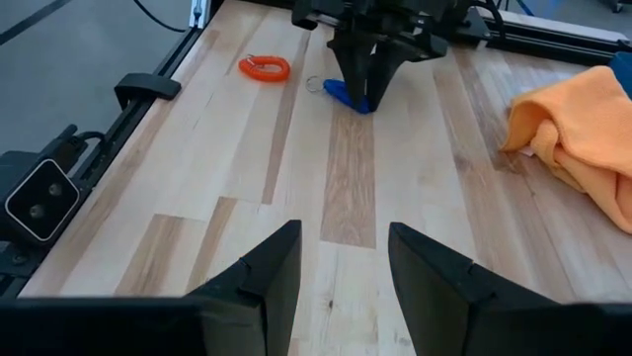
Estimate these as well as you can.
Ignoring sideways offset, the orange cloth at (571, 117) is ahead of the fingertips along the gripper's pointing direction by 0.219 meters.
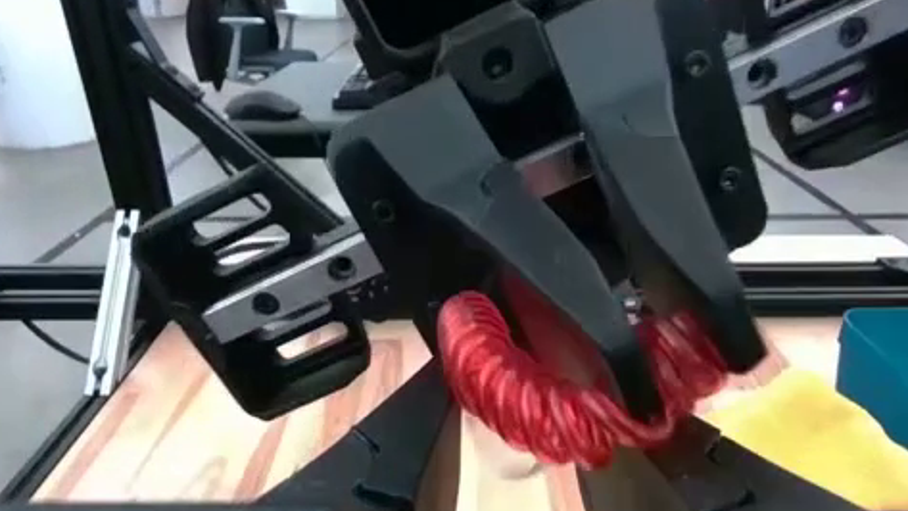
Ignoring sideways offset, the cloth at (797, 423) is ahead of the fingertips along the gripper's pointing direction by 0.190 meters.
